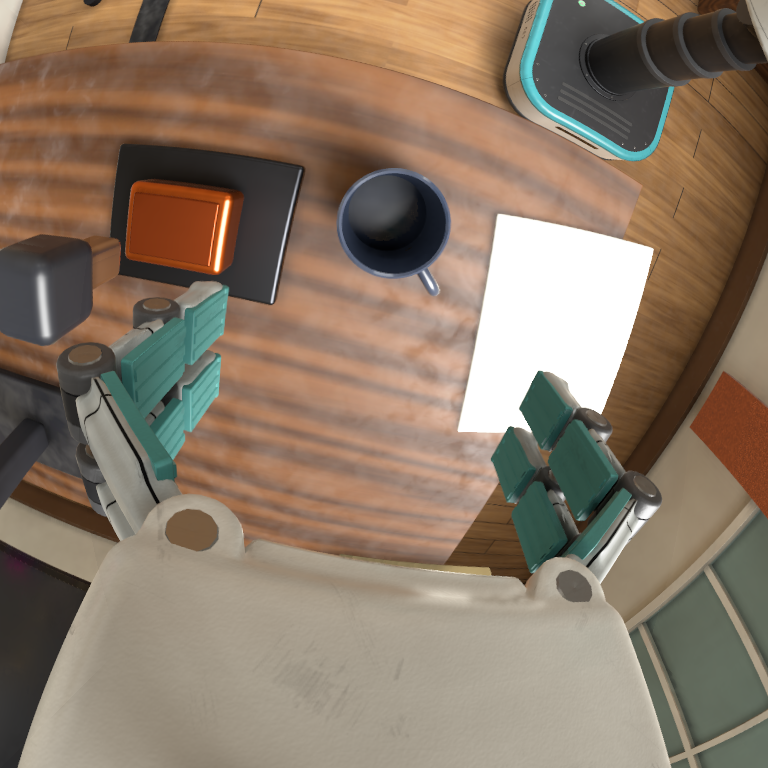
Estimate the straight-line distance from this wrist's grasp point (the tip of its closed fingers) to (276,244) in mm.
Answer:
273

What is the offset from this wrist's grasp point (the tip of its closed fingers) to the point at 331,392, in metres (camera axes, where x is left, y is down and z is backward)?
(0.060, 0.011, -0.324)

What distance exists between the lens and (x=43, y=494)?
1.572 m

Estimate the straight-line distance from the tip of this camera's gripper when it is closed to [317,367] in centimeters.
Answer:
31.5

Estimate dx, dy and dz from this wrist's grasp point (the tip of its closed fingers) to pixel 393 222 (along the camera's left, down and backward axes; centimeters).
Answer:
(-1.3, -16.1, -22.0)

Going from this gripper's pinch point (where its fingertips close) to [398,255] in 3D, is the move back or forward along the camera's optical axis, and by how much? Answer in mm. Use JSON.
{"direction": "forward", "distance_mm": 212}

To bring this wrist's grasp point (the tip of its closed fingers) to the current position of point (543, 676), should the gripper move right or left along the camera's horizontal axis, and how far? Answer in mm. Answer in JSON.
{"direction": "right", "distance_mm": 25}

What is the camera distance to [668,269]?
1.151 meters

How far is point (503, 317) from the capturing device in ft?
1.400

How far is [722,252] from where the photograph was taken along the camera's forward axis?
1.106 m

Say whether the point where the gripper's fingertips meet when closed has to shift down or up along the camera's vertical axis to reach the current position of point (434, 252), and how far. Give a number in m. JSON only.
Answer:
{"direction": "up", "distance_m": 0.106}

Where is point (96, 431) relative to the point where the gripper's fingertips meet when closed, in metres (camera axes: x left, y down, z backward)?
(0.052, 0.010, 0.088)

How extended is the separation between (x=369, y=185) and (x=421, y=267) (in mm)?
117

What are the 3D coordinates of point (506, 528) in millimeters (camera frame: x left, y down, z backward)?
(-618, 730, -1813)

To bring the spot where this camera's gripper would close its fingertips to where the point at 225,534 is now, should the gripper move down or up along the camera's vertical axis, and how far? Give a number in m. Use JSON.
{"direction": "down", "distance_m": 0.022}

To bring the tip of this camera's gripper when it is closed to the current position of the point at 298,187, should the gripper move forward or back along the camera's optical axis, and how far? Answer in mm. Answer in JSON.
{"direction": "forward", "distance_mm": 187}

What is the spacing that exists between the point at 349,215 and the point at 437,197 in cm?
11.3

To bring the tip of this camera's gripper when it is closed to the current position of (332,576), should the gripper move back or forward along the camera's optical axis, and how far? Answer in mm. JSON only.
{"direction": "back", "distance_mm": 98}

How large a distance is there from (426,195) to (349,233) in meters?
0.079

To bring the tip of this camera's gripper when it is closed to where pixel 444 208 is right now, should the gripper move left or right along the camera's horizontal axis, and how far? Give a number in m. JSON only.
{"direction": "right", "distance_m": 0.051}
